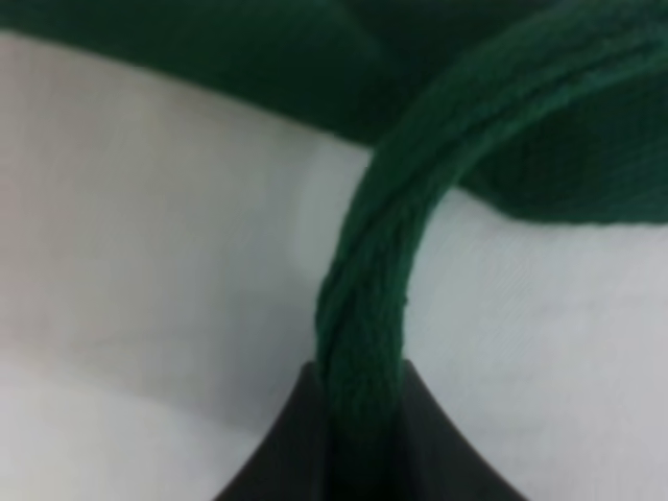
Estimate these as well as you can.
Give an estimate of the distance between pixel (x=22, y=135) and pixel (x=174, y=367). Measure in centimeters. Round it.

6 cm

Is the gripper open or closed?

Closed on the green fabric

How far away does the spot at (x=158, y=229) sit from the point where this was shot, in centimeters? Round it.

14 cm

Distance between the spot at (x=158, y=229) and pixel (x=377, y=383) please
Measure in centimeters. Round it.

6 cm

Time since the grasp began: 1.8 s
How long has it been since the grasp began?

1.8 s

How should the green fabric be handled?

Grip it firmly and lift slowly

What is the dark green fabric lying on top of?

A pale, whitish surface

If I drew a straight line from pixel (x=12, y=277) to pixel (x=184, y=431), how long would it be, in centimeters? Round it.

5 cm

